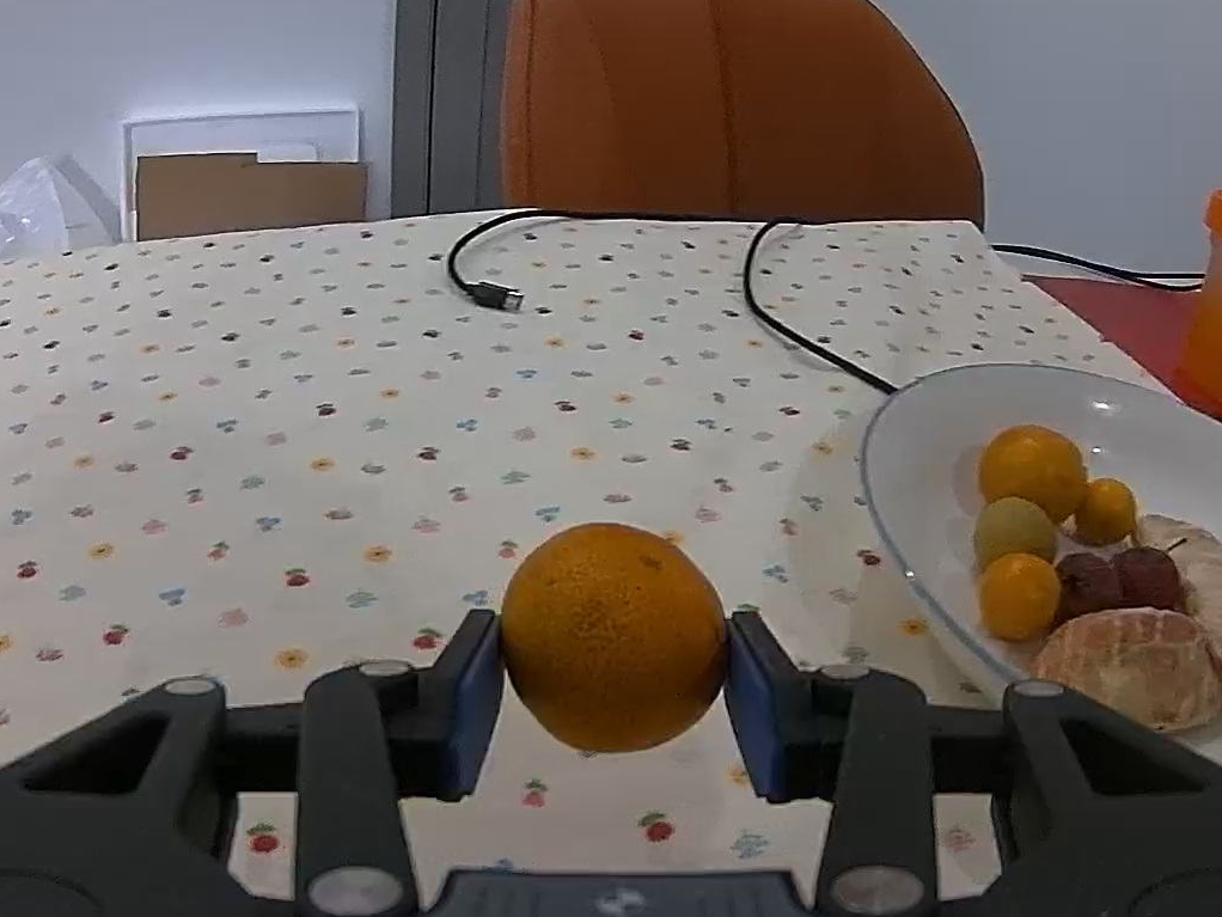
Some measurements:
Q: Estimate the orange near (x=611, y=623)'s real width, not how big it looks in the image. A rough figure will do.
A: 3 cm
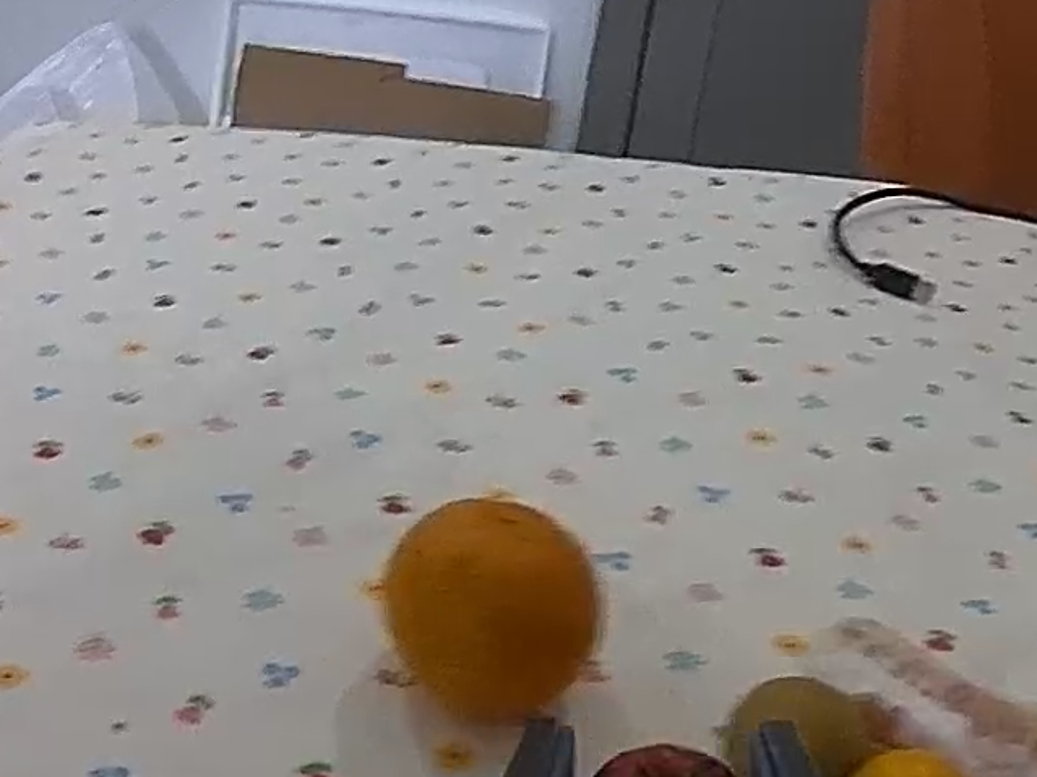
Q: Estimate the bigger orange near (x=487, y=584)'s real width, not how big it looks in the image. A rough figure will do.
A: 4 cm
